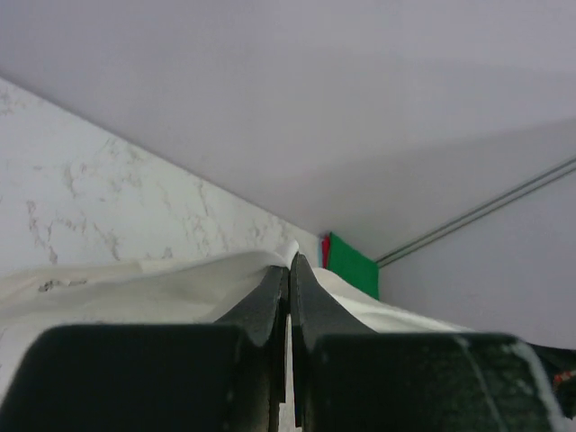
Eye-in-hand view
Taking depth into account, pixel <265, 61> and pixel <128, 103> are 287 millimeters apart.
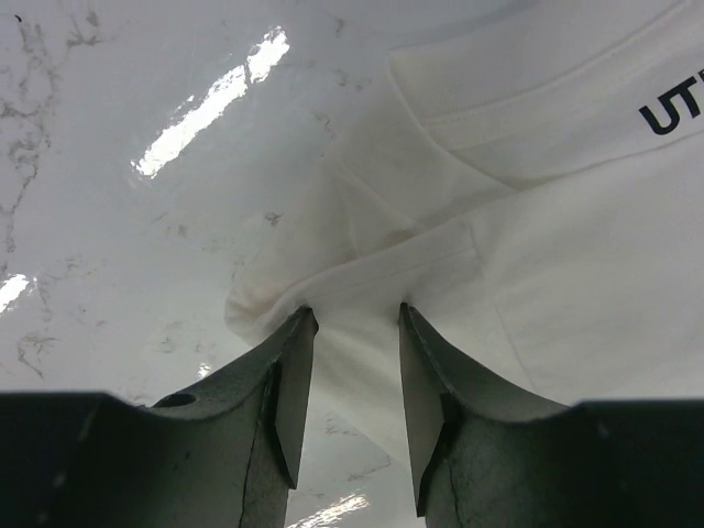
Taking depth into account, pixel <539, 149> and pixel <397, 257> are 56 millimeters apart.
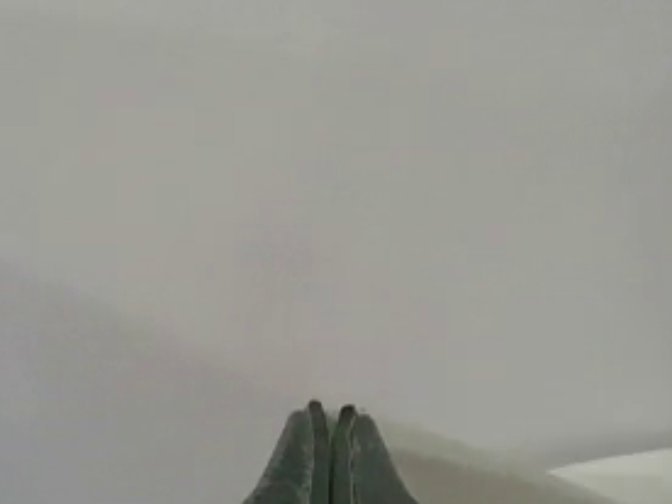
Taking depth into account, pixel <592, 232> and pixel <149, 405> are 374 millimeters apart.
